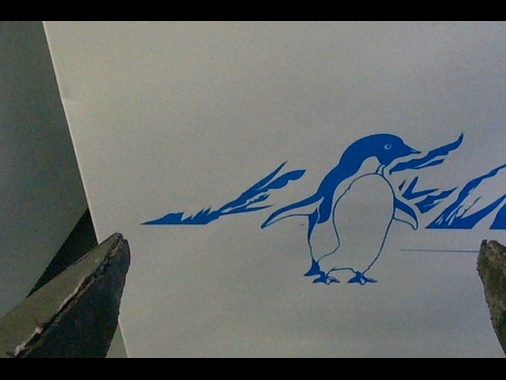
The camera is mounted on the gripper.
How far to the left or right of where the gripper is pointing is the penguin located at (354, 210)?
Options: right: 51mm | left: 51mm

right: 51mm

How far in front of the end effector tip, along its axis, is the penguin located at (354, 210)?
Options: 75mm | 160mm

160mm

